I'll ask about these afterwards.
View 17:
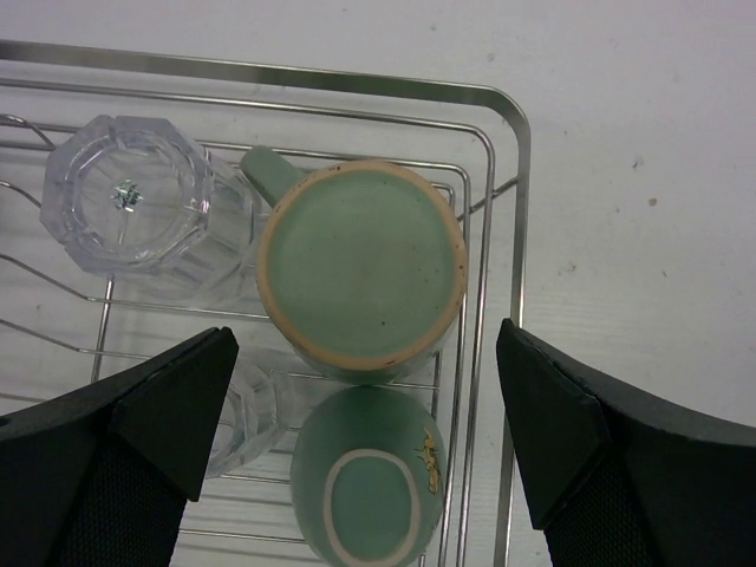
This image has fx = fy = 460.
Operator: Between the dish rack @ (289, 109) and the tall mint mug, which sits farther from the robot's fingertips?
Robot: the dish rack
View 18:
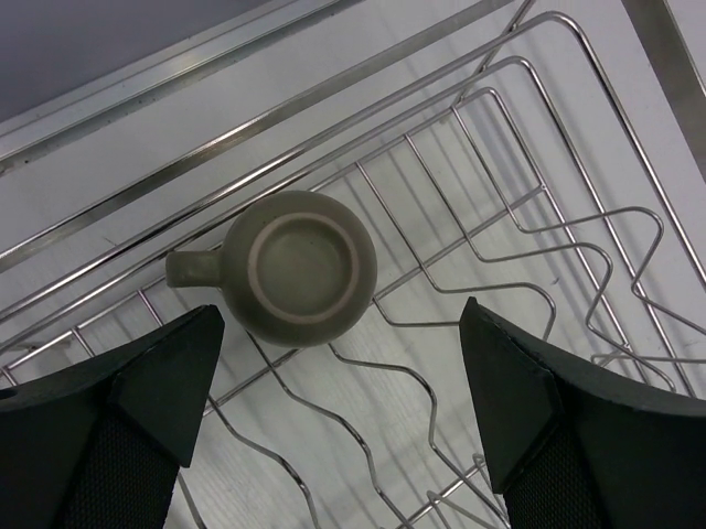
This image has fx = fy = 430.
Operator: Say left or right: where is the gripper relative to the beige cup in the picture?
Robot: right
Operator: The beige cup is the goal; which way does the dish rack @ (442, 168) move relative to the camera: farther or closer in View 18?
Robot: closer
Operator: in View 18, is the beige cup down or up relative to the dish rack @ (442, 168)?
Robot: down
